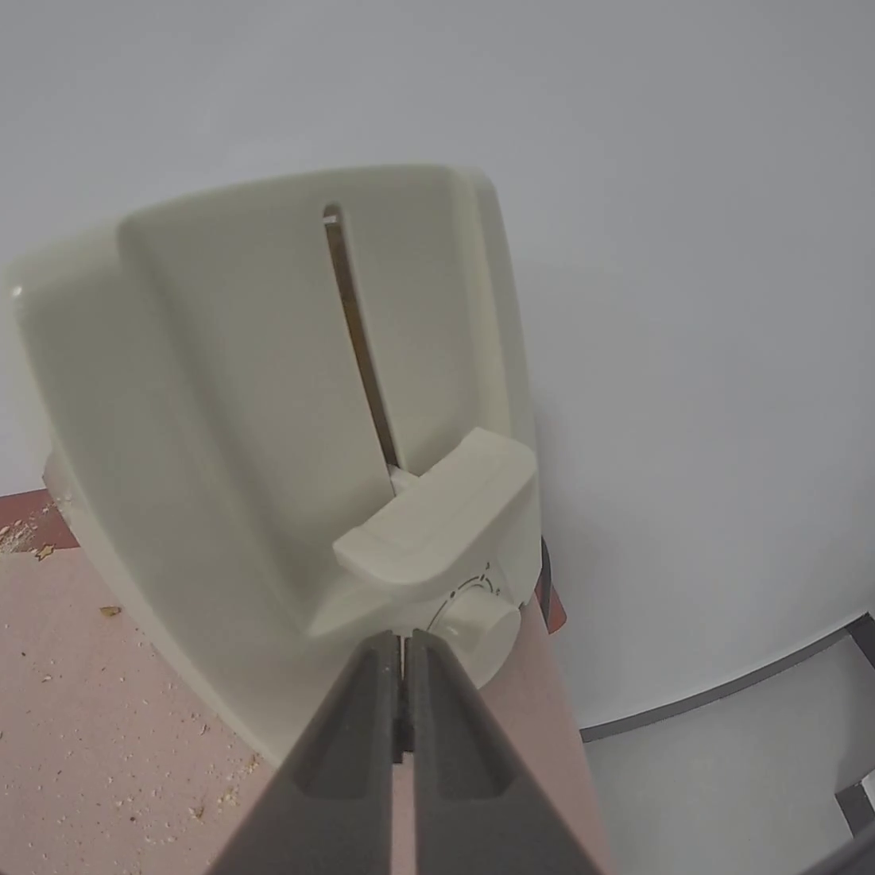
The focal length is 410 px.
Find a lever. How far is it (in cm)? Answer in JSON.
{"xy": [437, 532], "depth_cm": 8.2}
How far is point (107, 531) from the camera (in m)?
0.05
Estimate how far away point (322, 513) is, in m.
0.08
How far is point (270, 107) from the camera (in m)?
0.21
